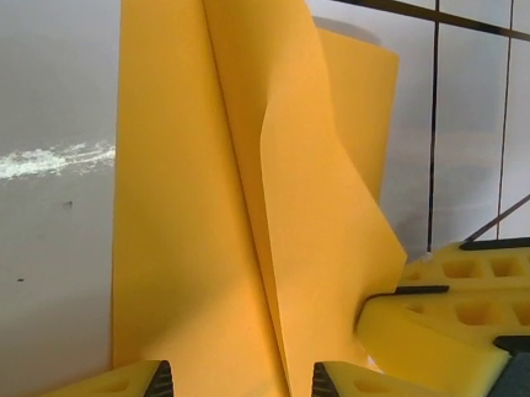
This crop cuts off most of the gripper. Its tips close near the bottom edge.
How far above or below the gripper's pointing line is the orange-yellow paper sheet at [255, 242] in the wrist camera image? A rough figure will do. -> 12 mm up
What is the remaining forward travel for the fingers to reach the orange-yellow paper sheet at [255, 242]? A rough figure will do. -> 32 mm
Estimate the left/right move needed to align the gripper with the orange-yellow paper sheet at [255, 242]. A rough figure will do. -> 3 mm right
